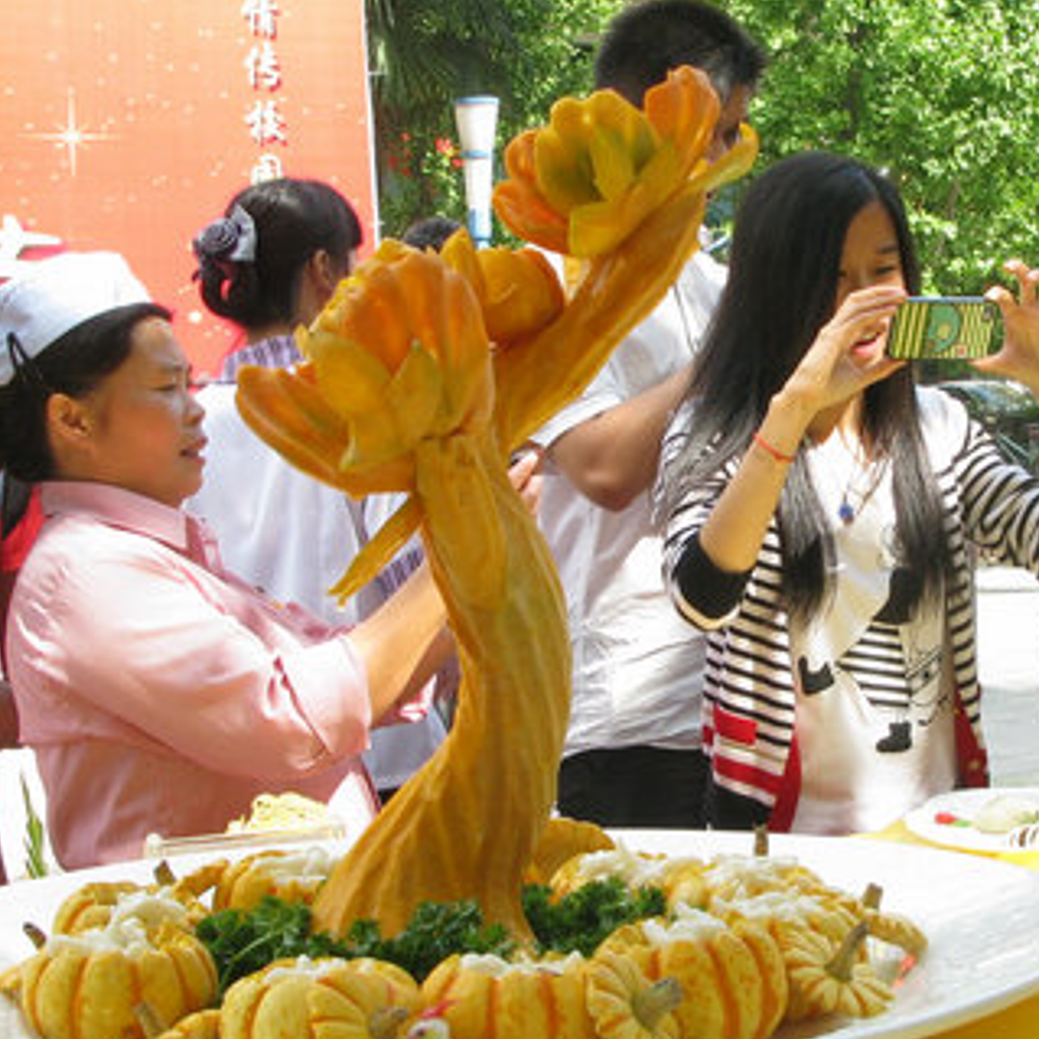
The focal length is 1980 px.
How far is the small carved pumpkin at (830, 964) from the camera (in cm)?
101.6
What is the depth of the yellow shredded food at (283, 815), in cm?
194.2
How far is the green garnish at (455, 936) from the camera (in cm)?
108.9
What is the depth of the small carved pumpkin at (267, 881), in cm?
123.2
